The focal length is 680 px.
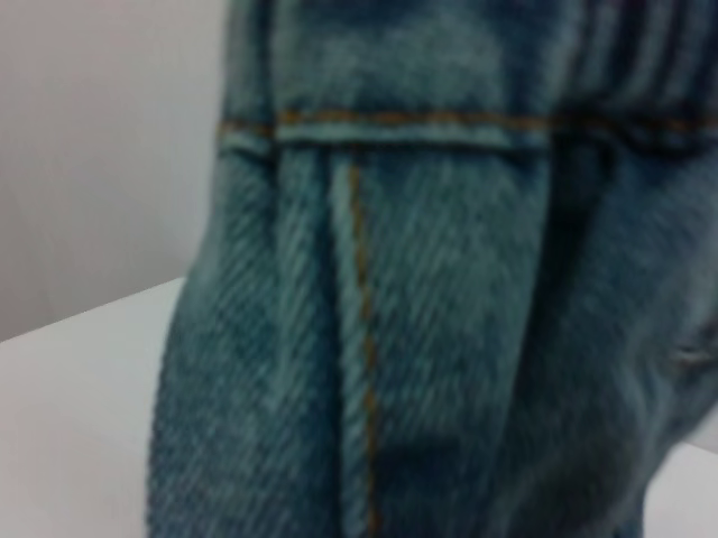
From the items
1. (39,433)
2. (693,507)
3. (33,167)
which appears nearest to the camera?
(693,507)

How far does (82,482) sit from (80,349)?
0.651 feet

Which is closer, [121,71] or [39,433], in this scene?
[39,433]

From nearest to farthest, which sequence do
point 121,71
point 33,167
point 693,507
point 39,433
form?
1. point 693,507
2. point 39,433
3. point 121,71
4. point 33,167

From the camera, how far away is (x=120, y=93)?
2.177 ft

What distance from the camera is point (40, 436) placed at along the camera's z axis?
0.454 metres

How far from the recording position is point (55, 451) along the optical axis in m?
0.437

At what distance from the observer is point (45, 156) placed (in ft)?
2.558

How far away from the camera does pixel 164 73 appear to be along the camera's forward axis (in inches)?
23.46

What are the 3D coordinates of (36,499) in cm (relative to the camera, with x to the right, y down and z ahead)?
(-18.9, 13.1, 39.2)

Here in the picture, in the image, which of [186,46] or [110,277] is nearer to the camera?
[186,46]

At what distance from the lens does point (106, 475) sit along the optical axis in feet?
1.337

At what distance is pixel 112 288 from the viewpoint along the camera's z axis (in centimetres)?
80.9

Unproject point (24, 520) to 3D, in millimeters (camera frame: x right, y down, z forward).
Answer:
(-187, 137, 375)

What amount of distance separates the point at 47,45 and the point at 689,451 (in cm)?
67.8

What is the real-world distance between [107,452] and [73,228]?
1.486 ft

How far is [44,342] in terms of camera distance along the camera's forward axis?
1.960 feet

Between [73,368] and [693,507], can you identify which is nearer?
[693,507]

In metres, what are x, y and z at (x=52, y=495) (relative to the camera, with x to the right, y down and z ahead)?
(-0.180, 0.130, 0.394)

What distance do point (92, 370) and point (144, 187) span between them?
0.237 meters

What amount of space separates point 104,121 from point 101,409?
0.345 metres

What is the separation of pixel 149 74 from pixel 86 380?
0.276 meters

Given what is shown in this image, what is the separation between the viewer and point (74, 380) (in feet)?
1.724
